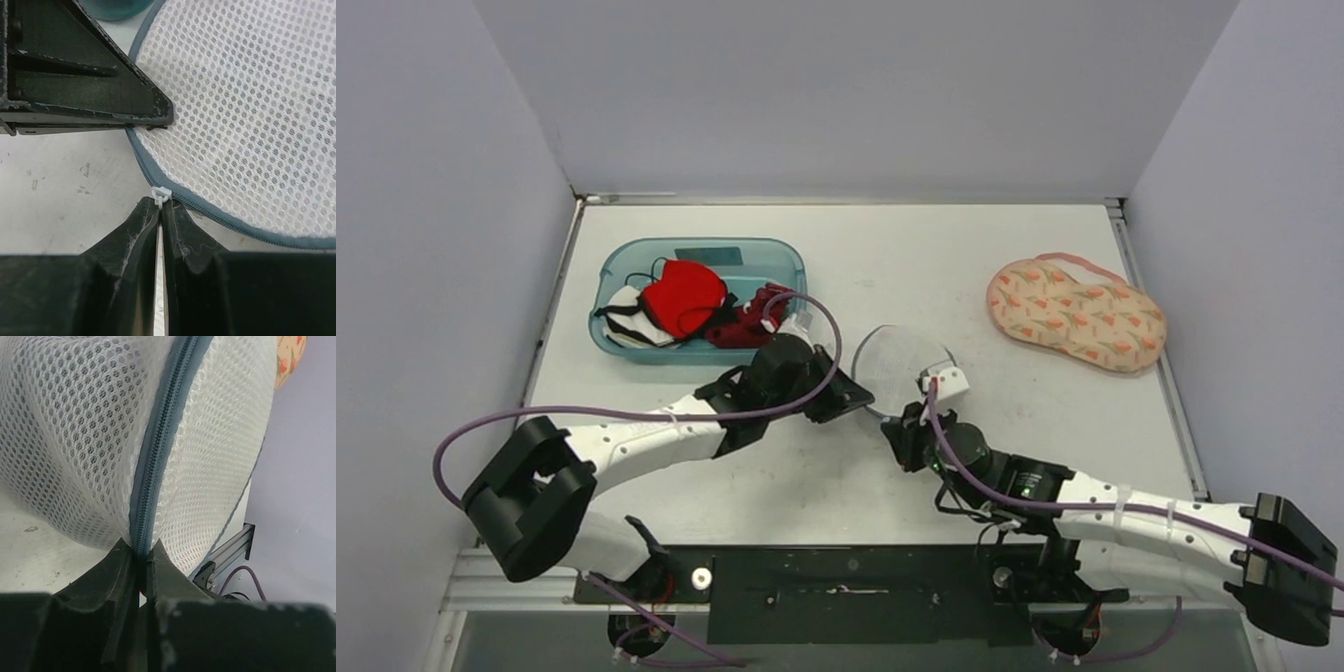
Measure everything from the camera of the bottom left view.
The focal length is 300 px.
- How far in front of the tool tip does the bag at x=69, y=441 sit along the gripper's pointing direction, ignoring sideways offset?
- 1.4 centimetres.
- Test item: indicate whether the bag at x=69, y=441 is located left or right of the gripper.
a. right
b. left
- b
